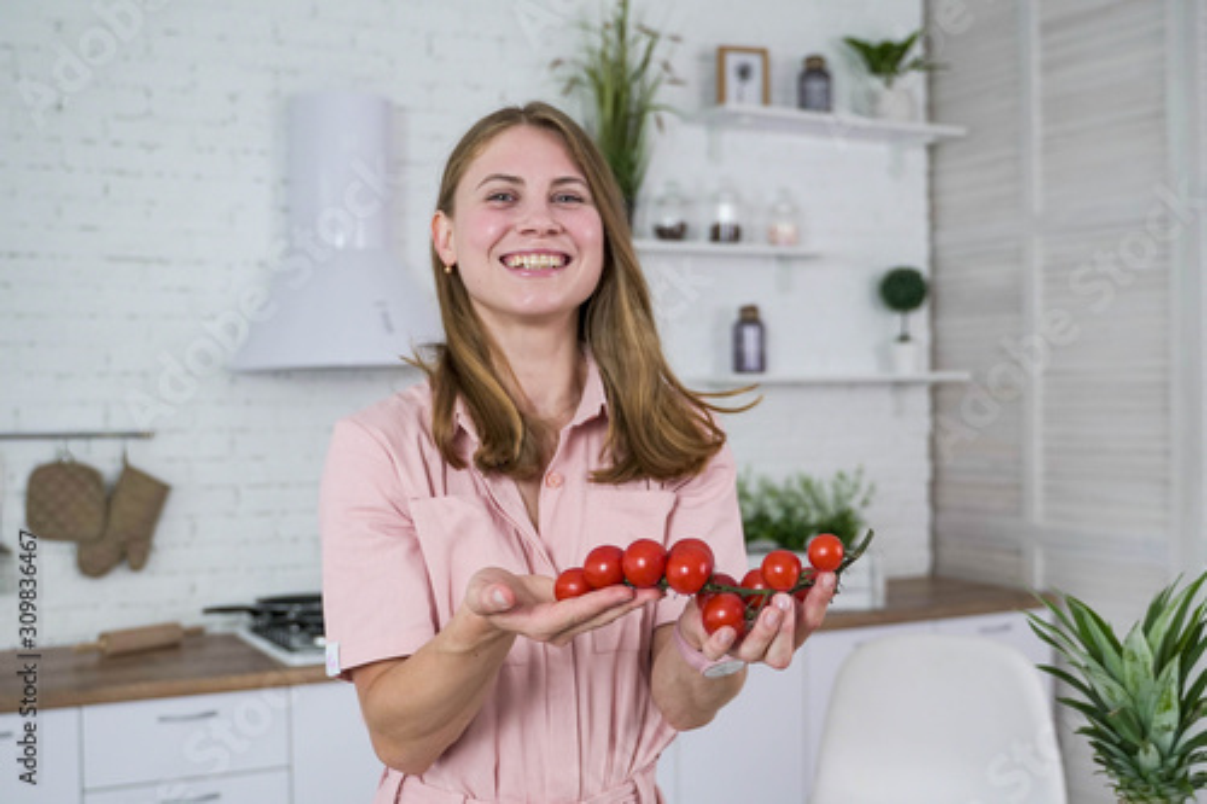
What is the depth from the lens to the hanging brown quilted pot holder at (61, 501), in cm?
335.7
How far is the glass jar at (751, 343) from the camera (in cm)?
419.9
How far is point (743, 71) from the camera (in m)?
4.207
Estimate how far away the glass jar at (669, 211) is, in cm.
405.9
